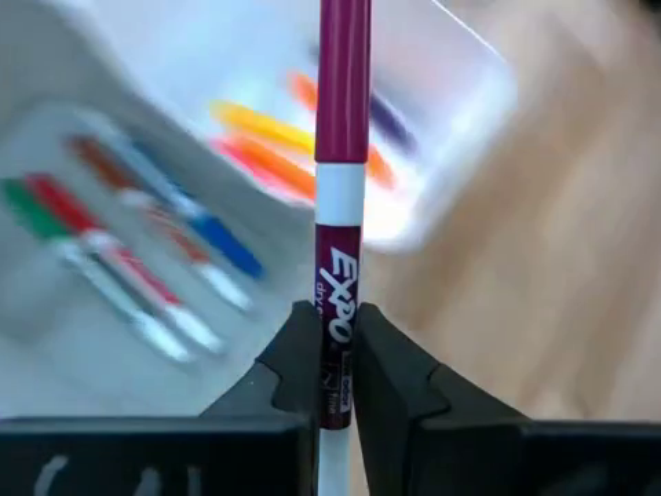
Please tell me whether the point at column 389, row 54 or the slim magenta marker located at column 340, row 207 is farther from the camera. It would be the point at column 389, row 54.
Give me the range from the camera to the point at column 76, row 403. 20.4 centimetres, roughly.
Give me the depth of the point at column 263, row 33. Depth: 29.1 centimetres.
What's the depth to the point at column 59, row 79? 23.6 centimetres from the camera.
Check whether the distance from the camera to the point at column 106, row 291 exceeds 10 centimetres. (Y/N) Y
